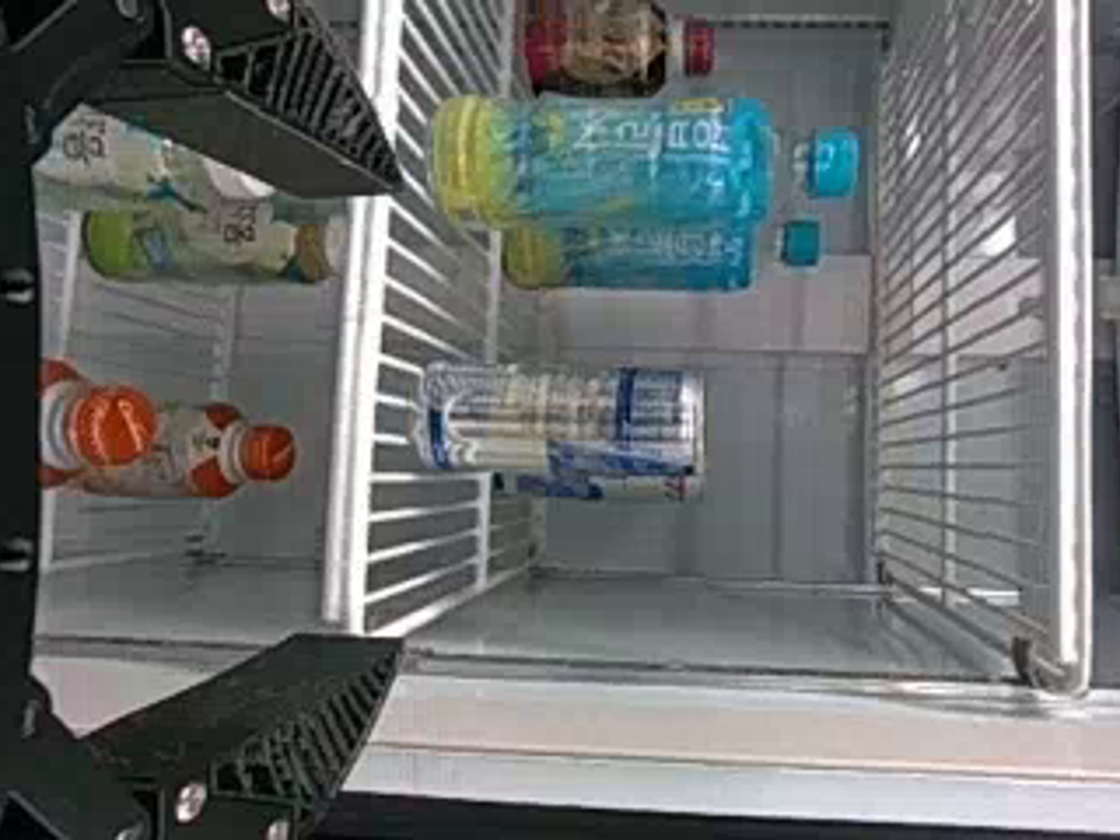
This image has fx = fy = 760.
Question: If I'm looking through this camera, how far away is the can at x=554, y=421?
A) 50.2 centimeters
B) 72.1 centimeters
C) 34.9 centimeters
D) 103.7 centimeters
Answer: C

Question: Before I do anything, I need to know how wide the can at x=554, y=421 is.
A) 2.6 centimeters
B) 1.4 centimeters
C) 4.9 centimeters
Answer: C

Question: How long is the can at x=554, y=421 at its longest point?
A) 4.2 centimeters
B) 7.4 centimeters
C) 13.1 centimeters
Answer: C

